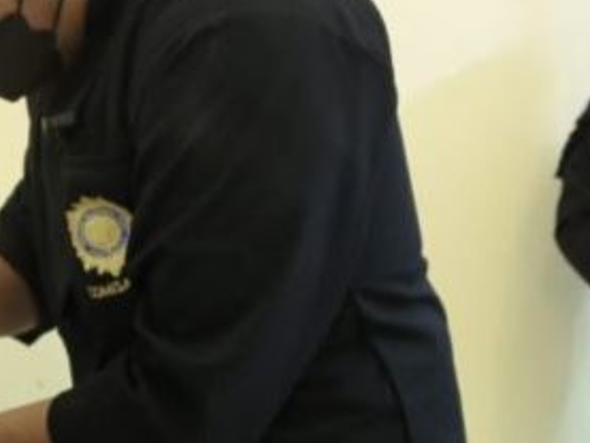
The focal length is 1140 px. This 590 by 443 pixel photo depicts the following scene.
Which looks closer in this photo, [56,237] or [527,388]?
[56,237]

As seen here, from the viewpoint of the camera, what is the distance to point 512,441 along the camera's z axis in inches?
84.5

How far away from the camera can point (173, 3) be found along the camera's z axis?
2.90ft

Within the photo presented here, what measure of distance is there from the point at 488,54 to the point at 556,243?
0.36 meters

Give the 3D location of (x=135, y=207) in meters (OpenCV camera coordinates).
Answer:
(-0.13, -0.01, 0.92)

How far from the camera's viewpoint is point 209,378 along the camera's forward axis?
0.82 m

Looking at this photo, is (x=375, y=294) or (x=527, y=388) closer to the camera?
(x=375, y=294)

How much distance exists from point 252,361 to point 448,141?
4.20 ft

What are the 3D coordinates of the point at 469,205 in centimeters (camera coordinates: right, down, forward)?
(32, -3, 207)

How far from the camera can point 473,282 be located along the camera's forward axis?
6.83 ft

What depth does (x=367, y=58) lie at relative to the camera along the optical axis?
872mm

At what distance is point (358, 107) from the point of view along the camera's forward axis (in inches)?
33.8

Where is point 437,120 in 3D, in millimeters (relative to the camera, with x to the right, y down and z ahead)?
(251, -178, 2029)

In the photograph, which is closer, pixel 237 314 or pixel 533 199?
pixel 237 314

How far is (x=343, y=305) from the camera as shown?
0.91 meters

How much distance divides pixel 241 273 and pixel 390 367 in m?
0.18

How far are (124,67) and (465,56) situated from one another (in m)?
1.21

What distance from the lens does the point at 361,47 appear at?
87 centimetres

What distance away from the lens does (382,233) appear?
937mm

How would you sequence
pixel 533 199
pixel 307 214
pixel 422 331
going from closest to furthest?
pixel 307 214, pixel 422 331, pixel 533 199

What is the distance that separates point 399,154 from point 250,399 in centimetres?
26

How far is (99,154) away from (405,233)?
266 mm

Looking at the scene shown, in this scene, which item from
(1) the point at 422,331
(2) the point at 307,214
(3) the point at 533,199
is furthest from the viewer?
(3) the point at 533,199
